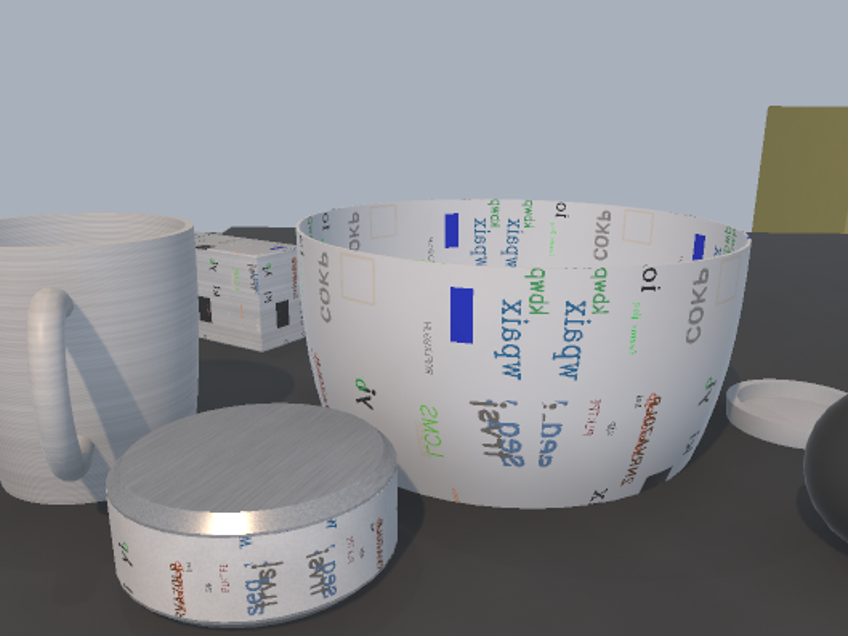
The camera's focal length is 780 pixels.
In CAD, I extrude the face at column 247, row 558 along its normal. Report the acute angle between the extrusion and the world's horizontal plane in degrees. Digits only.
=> 0
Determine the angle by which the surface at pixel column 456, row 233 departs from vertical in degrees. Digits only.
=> 1
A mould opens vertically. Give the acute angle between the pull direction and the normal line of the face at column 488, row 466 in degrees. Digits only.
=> 76
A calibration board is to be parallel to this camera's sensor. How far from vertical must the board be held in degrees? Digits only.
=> 15
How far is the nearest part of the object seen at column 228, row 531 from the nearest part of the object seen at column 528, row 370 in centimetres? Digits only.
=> 0.8
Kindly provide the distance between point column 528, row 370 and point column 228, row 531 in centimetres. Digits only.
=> 10.3
